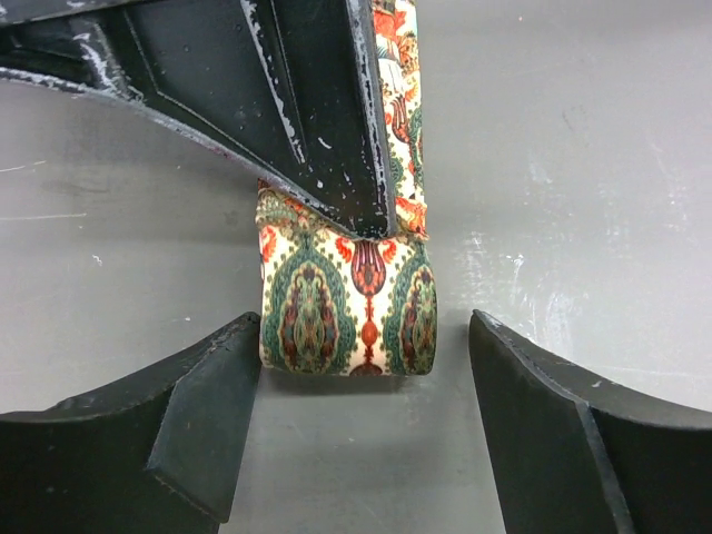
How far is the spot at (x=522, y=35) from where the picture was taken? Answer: 17.5 cm
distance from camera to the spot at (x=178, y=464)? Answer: 8.5 cm
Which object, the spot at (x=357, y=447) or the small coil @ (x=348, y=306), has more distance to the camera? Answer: the spot at (x=357, y=447)
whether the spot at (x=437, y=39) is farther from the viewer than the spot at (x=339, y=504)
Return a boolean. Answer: true
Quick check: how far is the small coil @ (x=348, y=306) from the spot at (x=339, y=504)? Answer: 7.0 cm
